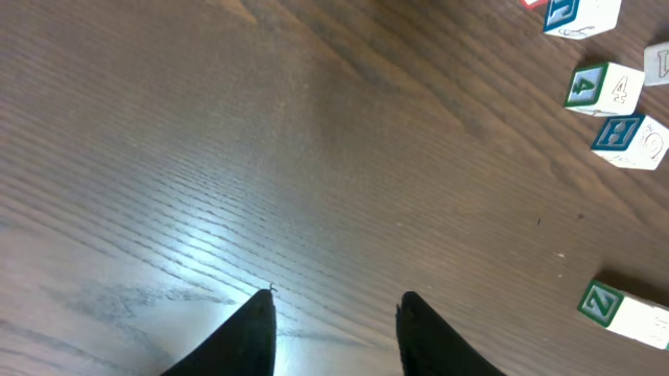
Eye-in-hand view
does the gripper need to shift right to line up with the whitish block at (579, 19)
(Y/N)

Y.

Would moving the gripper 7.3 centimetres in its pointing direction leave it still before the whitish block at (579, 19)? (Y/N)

Y.

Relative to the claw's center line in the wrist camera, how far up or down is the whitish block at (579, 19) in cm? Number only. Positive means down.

-7.5

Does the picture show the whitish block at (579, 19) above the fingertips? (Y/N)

Y.

